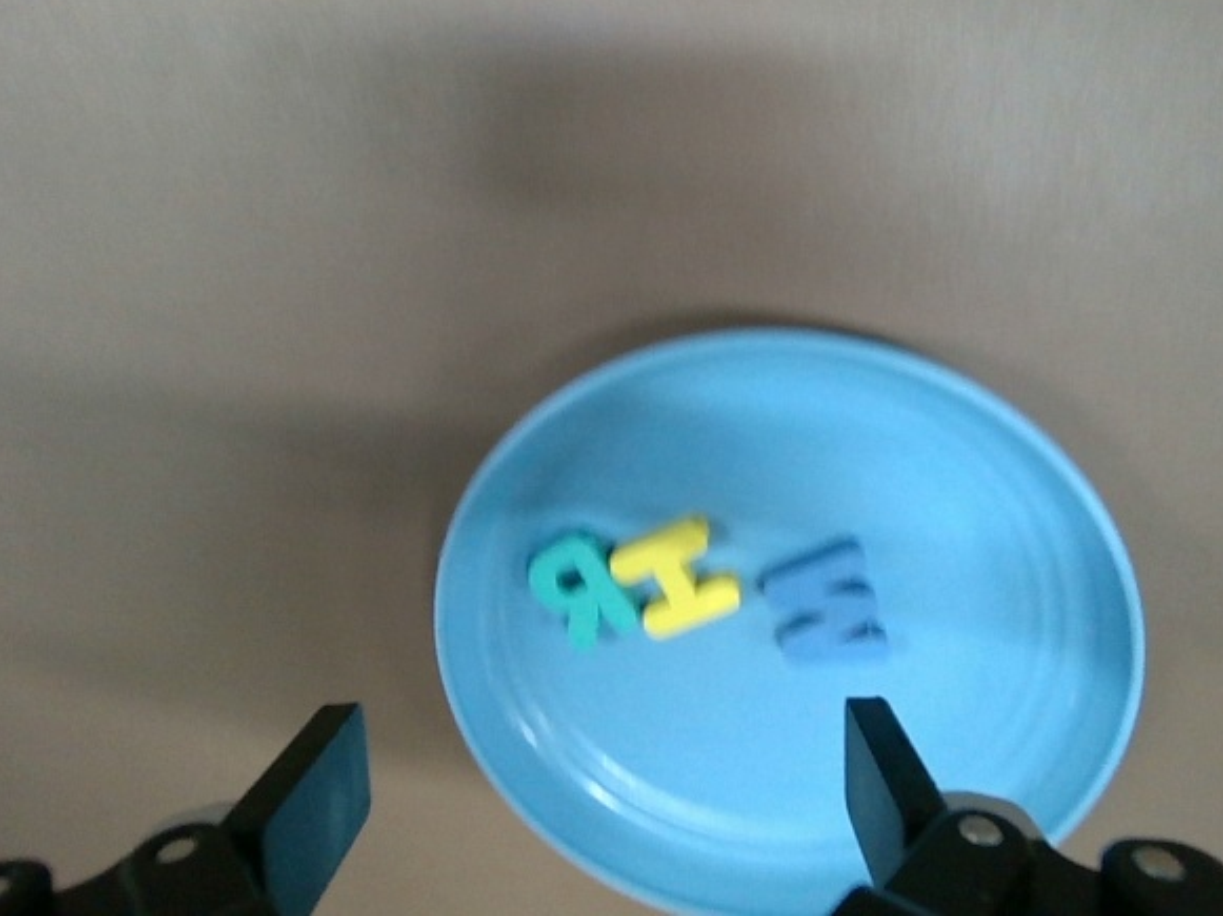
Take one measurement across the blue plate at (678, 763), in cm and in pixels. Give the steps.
Physical size ≈ 19.3 cm
Edge pixels: (457, 716), (1108, 514)
Size in the image = √((1108 - 457)² + (716 - 514)²) = 682 px
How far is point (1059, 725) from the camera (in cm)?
23.0
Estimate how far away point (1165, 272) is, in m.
0.201
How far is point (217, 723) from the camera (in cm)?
29.9
